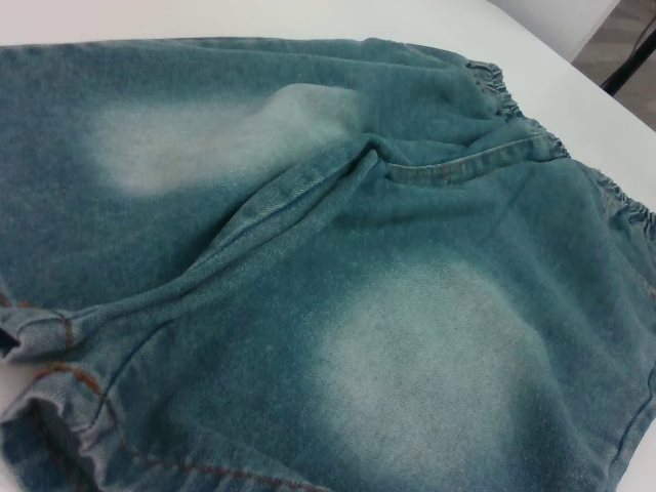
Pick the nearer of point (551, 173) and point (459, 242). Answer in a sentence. Point (459, 242) is the nearer one.
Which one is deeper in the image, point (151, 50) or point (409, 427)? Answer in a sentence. The farther one is point (151, 50).
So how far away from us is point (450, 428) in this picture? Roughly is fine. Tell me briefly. Estimated at 11 inches.
